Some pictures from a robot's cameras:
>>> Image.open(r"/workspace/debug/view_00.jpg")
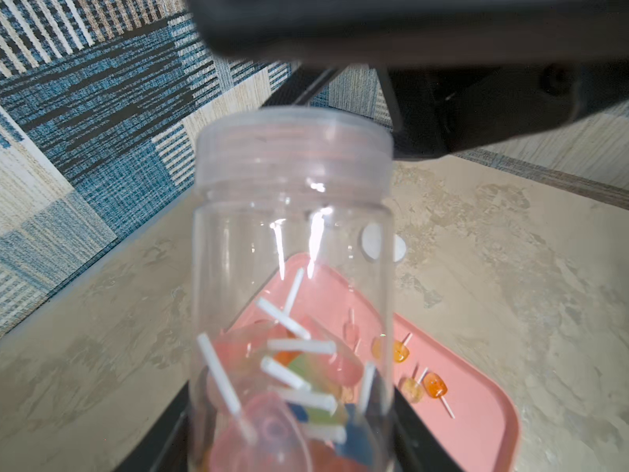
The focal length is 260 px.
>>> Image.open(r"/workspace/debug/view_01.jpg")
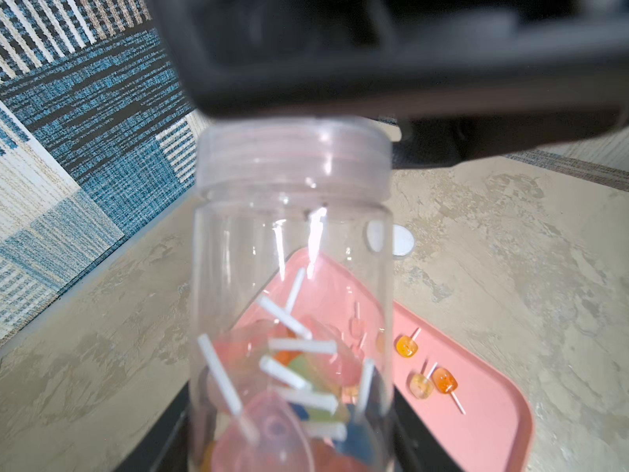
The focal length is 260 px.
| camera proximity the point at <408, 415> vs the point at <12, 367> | The point at <408, 415> |
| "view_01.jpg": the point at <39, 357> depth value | 33.6 cm |
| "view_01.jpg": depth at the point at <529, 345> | 32.9 cm |
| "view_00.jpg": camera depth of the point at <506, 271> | 40.0 cm |
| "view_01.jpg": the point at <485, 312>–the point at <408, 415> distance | 33.9 cm |
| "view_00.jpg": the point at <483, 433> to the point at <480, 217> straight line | 29.3 cm |
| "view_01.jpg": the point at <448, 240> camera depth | 41.6 cm |
